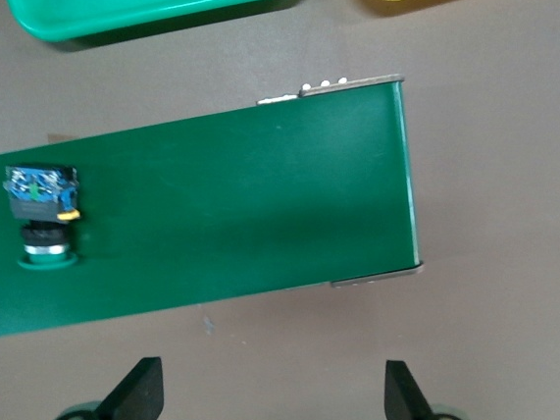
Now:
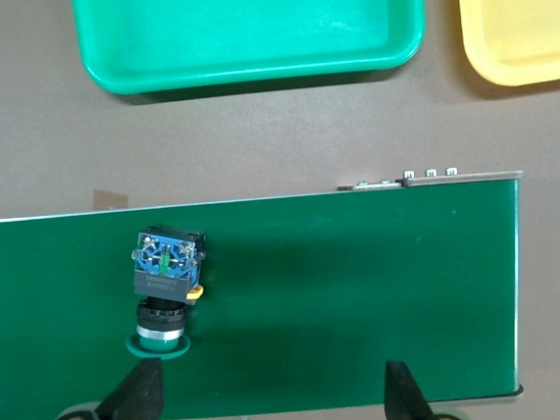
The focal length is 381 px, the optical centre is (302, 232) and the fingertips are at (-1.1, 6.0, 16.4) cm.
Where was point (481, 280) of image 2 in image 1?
[375, 173]
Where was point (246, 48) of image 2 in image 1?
out of view
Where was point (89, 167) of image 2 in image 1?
[39, 113]
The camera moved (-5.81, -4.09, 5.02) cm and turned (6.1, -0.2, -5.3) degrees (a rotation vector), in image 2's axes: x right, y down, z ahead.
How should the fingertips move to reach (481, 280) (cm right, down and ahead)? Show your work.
Match in image 1: (375, 173)
Lens distortion: small
Corrected for the turn = (375, 173) rotated by (-6.1, 0.2, 5.3) degrees = (379, 221)
Parallax in x = 379 - 481 = -102 px
Pixels from centre = 379 - 302 = 77 px
Depth = (focal length × move right - pixels from centre × move ahead) / parallax = (381 × (-5.81) - 77 × 5.02) / (-102) = (-2213.61 - 386.54) / (-102) = -2600.15 / (-102) = 25.5 cm
Right of the camera = (x - centre x) × depth / focal length = (481 - 302) × 25.5 / 381 = 12.0 cm
Down from the camera = (y - centre y) × depth / focal length = (280 - 232) × 25.5 / 381 = 3.2 cm
From the fingertips = (right, down, depth) - fingertips = (12.0, 3.2, 25.5) - (-1.1, 6.0, 16.4) = (13.1, -2.8, 9.1) cm
If I closed now, would that point be between the fingertips? no
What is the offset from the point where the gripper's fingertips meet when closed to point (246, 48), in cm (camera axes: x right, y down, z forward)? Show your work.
Match in image 1: out of view, so can't triangulate
Depth ≈ 29.7 cm
Right of the camera = (x - centre x) × depth / focal length = (246 - 302) × 29.7 / 381 = -4.4 cm
Down from the camera = (y - centre y) × depth / focal length = (48 - 232) × 29.7 / 381 = -14.3 cm
From the fingertips = (right, down, depth) - fingertips = (-4.4, -14.3, 29.7) - (-1.1, 6.0, 16.4) = (-3.3, -20.3, 13.3) cm
If I closed now, would that point be between the fingertips? no
